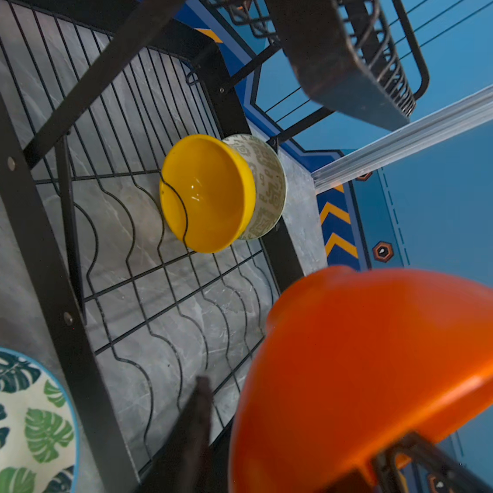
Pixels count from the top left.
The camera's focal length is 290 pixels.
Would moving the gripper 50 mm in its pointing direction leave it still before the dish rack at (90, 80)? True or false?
True

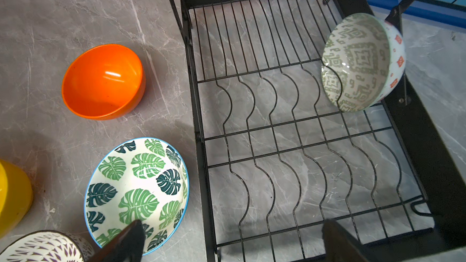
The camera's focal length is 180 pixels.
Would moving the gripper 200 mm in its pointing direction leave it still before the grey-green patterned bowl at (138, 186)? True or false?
False

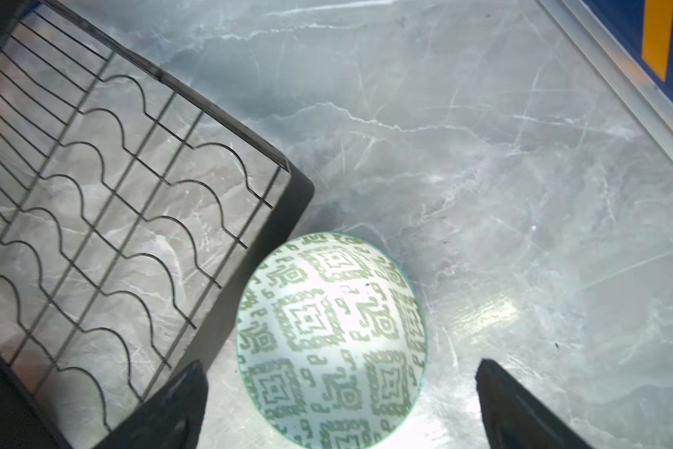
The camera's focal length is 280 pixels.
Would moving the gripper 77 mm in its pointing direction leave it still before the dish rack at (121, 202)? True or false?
True

